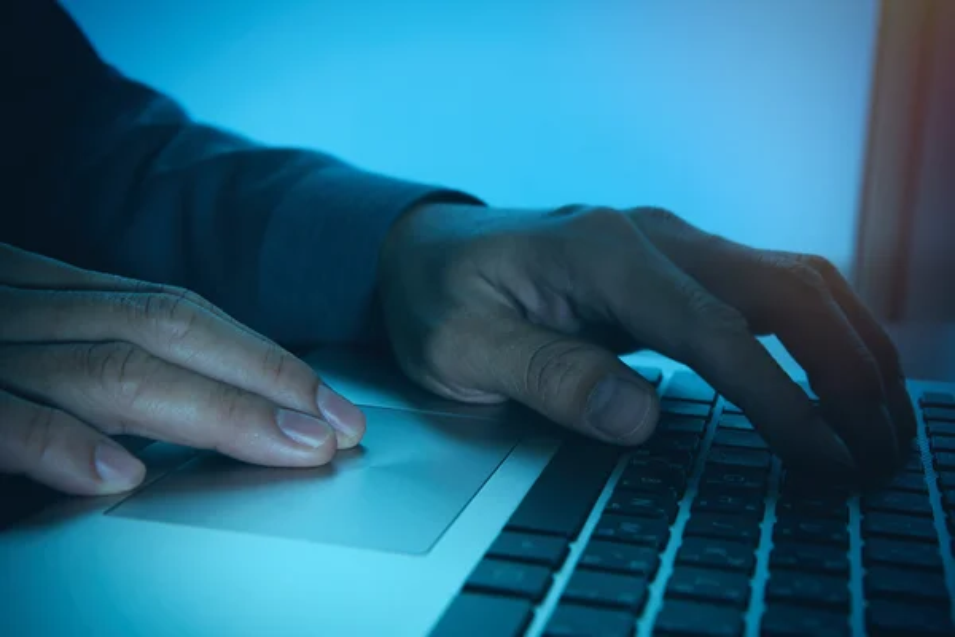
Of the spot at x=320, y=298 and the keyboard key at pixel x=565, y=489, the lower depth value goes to the keyboard key at pixel x=565, y=489.
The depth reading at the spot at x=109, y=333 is 367 mm.
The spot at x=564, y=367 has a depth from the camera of 383 mm.
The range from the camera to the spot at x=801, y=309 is 399 mm.
